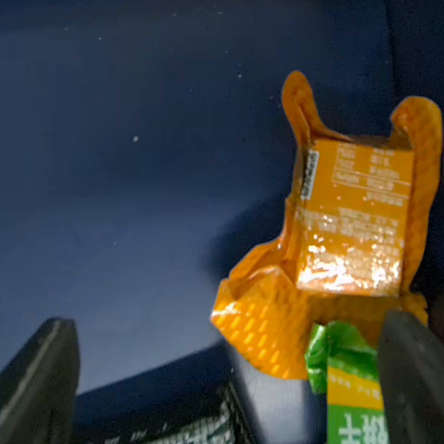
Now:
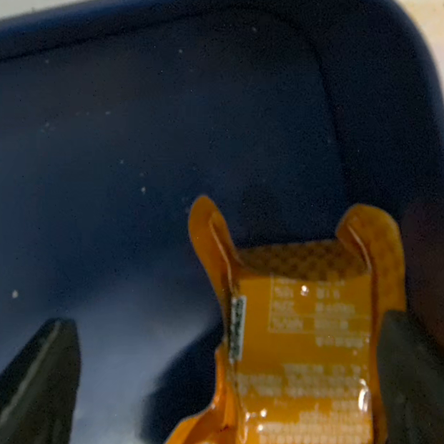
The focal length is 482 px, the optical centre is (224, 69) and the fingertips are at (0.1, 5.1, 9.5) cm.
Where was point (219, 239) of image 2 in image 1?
[302, 110]
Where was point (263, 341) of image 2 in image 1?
[327, 188]
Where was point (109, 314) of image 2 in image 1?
[204, 166]
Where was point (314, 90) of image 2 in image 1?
[379, 20]
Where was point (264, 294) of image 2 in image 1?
[332, 153]
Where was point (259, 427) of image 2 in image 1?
[316, 257]
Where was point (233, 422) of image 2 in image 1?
[294, 254]
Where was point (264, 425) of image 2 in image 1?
[320, 256]
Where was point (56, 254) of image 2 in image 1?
[171, 115]
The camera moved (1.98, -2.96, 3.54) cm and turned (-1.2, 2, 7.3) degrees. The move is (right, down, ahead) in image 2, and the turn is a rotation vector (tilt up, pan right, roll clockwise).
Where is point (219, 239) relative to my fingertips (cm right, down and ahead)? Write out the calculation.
In image 1: (302, 110)
Lens distortion: small
Without the rotation = (302, 110) rotated by (1.2, -2, -7.3) degrees = (289, 91)
Parallax in y = 91 − 239 = -148 px
Pixels from centre = 91 − 69 = 22 px
Depth = (focal length × move down − pixels from centre × move ahead) / parallax = (482 × (-2.96) − 22 × 3.54) / (-148) = (-1426.72 − 77.88) / (-148) = -1504.6 / (-148) = 10.2 cm
Right of the camera ≈ -0.1 cm
Down from the camera ≈ 3.4 cm
Offset = (right, down, depth) − fingertips = (-0.1, 3.4, 10.2) − (0.1, 5.1, 9.5) = (-0.2, -1.7, 0.7) cm
Between the fingers? maybe
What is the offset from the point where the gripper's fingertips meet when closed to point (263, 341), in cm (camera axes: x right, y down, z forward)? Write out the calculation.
In image 1: (327, 188)
Lens distortion: small
Without the rotation = (327, 188) rotated by (1.2, -2, -7.3) degrees = (323, 164)
Parallax in y = 164 − 341 = -177 px
Pixels from centre = 164 − 69 = 95 px
Depth = (focal length × move down − pixels from centre × move ahead) / parallax = (482 × (-2.96) − 95 × 3.54) / (-177) = (-1426.72 − 336.3) / (-177) = -1763.02 / (-177) = 10.0 cm
Right of the camera ≈ 0.8 cm
Down from the camera ≈ 5.3 cm
Offset = (right, down, depth) − fingertips = (0.8, 5.3, 10.0) − (0.1, 5.1, 9.5) = (0.7, 0.2, 0.5) cm
Between the fingers? yes
